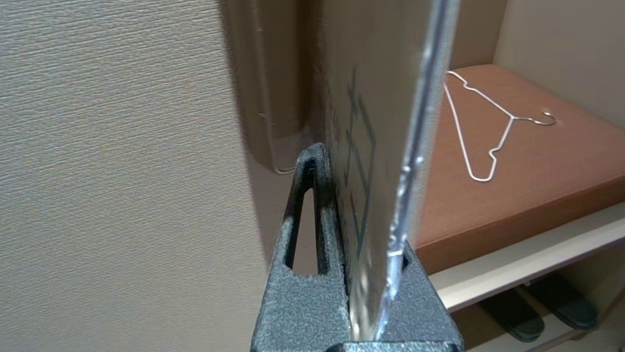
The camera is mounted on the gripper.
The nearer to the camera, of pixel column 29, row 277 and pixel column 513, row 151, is pixel column 29, row 277.
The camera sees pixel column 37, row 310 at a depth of 17 centimetres.
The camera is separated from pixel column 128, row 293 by 19 centimetres.
